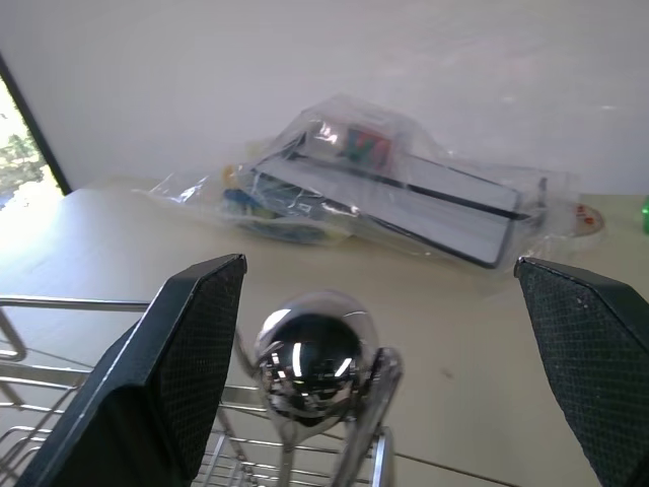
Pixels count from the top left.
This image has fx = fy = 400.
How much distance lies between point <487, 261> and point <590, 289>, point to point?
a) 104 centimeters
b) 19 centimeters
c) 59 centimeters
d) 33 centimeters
d
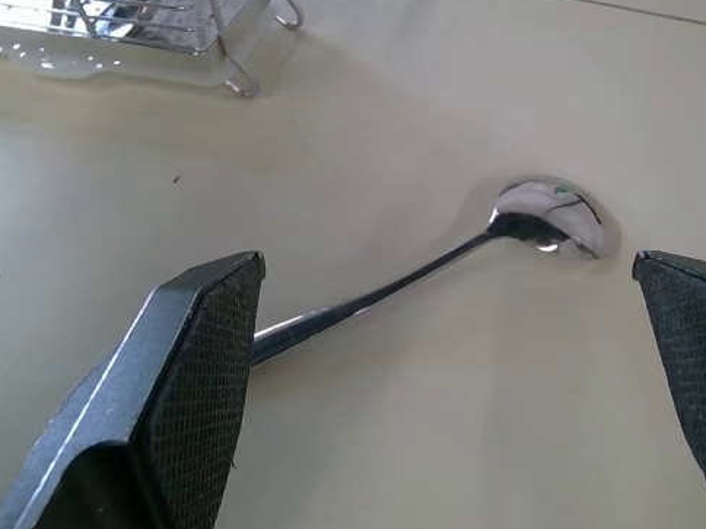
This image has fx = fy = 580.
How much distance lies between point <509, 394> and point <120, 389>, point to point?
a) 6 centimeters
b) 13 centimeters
b
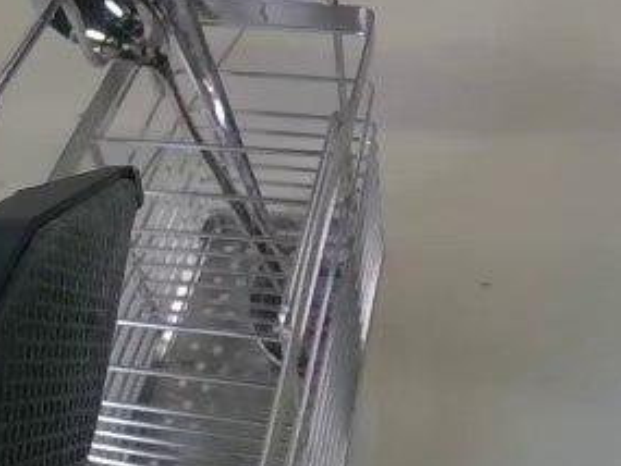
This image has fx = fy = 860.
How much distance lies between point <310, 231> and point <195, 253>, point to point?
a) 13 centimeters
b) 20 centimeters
a
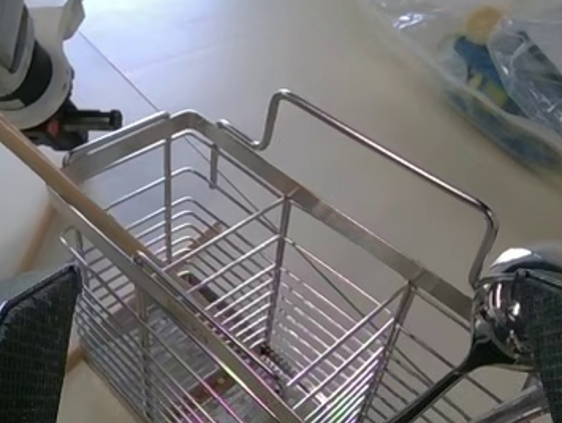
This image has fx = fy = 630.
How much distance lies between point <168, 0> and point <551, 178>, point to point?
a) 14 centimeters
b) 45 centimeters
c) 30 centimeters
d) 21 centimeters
b
